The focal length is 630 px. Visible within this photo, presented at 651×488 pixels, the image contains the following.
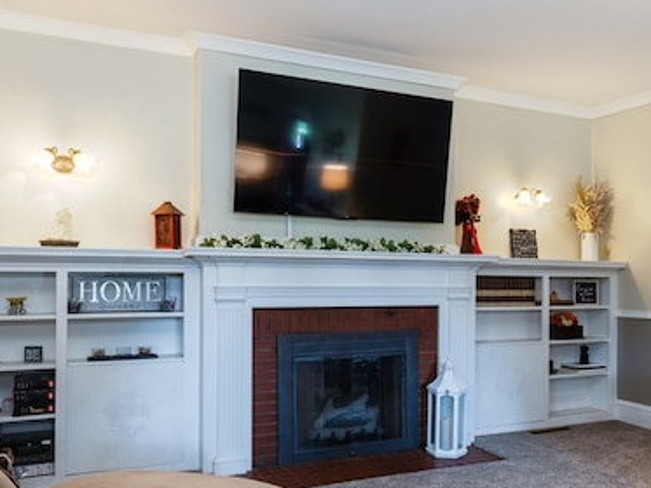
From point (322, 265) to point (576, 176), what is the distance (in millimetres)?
2581

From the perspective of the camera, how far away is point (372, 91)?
4226mm

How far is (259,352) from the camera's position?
12.7ft

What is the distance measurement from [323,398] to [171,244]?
1.35 meters

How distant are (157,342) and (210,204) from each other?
909 millimetres

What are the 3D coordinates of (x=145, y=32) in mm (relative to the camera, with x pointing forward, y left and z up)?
(3994, 1065, 1265)

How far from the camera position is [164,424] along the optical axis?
3730 millimetres

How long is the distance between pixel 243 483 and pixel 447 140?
9.49 feet

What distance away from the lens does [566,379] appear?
197 inches

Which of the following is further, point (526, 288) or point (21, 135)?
point (526, 288)

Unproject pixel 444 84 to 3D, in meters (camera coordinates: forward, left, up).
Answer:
(4.53, -0.86, 1.14)

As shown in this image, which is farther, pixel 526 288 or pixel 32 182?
pixel 526 288

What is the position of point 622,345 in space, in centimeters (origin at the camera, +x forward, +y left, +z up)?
(490, -242, -83)

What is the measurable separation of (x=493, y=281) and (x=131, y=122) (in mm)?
2762

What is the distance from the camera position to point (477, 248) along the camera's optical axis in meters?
4.58

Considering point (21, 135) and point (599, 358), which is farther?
point (599, 358)

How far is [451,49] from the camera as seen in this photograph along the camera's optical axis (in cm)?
406

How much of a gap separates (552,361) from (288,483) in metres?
2.59

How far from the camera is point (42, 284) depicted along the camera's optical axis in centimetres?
379

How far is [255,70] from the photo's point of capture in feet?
13.4

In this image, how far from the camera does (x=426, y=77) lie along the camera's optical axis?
4.46 metres
